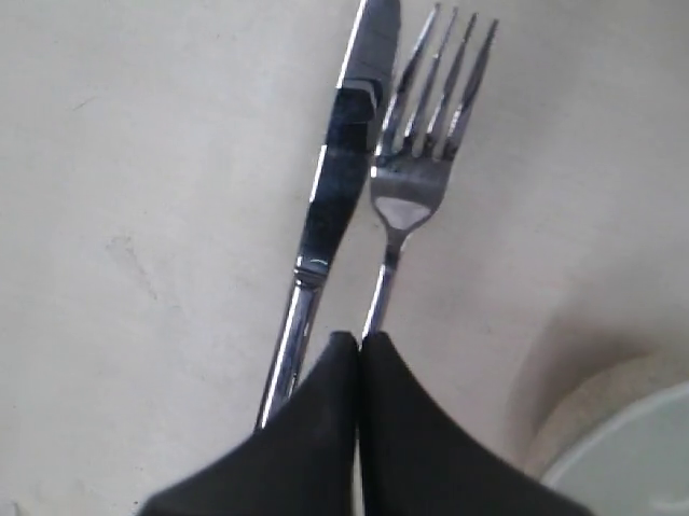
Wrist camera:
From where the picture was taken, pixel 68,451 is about 8.2 inches away.
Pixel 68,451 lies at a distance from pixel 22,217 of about 3.6 inches.
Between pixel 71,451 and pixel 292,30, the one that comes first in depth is pixel 292,30.
